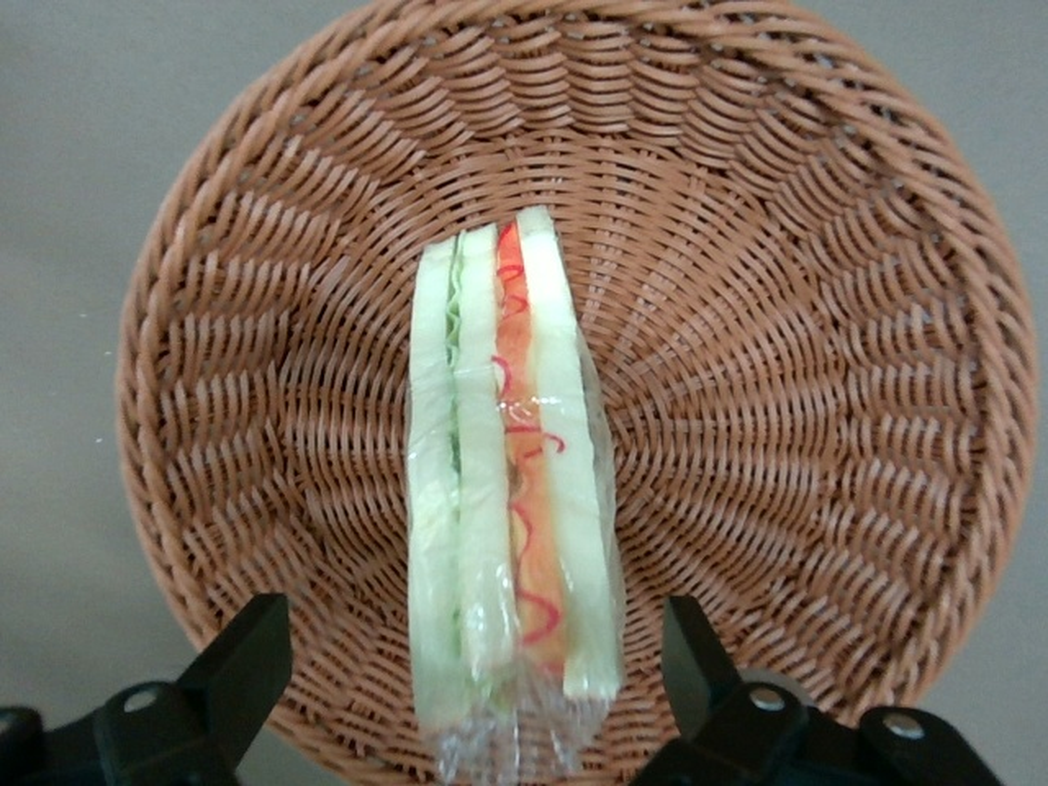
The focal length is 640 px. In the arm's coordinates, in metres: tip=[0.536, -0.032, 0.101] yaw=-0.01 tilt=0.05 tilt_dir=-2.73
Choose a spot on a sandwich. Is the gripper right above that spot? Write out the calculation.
Sandwich: at (511, 526)
Spot straight below the gripper: (481, 604)
Error right in the image ≈ 0.009 m
Error up in the image ≈ 0.025 m
Image right, in the arm's axes = (cos(yaw), sin(yaw)) = (cos(-0.01), sin(-0.01)) = (1.000, -0.010)
Image up, in the arm's axes = (-sin(yaw), cos(yaw)) = (0.010, 1.000)
Move = error right × image right + error up × image up = 0.009 × (1.000, -0.010) + 0.025 × (0.010, 1.000) = (0.009, 0.025) m
Goal = tip + move = (0.536, -0.032) + (0.009, 0.025) = (0.545, -0.007) m
Distance to move = √(0.009² + 0.025²) = 0.027 m
Lined up (within 0.02 m)? 0.027 ≥ 0.02, so no
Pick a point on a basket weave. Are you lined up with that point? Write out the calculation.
Basket weave: at (230, 344)
Spot straight below the gripper: (481, 604)
Error right in the image ≈ -0.096 m
Error up in the image ≈ 0.061 m
Image right, in the arm's axes = (cos(yaw), sin(yaw)) = (cos(-0.01), sin(-0.01)) = (1.000, -0.010)
Image up, in the arm's axes = (-sin(yaw), cos(yaw)) = (0.010, 1.000)
Move = error right × image right + error up × image up = -0.096 × (1.000, -0.010) + 0.061 × (0.010, 1.000) = (-0.095, 0.062) m
Goal = tip + move = (0.536, -0.032) + (-0.095, 0.062) = (0.441, 0.030) m
Distance to move = √((-0.095)² + 0.062²) = 0.113 m
Lined up (within 0.02 m)? 0.113 ≥ 0.02, so no
